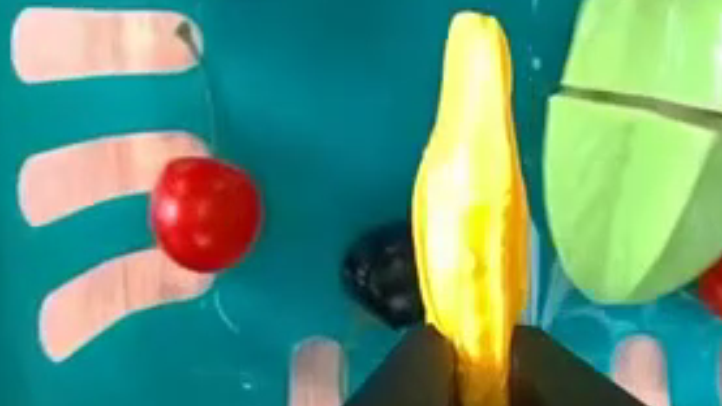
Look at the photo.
The camera is separated from point x=676, y=6 by 15.1 centimetres.
The distance between the lens and the yellow banana at x=475, y=217 is 10.9 centimetres.
The depth of point x=579, y=32 is 15.9 centimetres.
In this image, the depth of point x=368, y=58 is roughly 19.5 centimetres.
From where the picture was taken, point x=308, y=295 is about 20.6 centimetres away.
